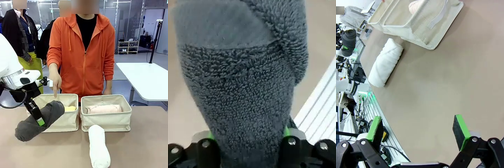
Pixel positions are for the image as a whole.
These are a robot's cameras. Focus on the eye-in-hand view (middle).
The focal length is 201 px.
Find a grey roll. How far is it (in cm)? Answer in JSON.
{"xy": [240, 77], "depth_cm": 8.7}
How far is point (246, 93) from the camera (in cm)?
9.0
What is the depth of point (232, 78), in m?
0.087
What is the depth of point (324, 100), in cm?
53.2
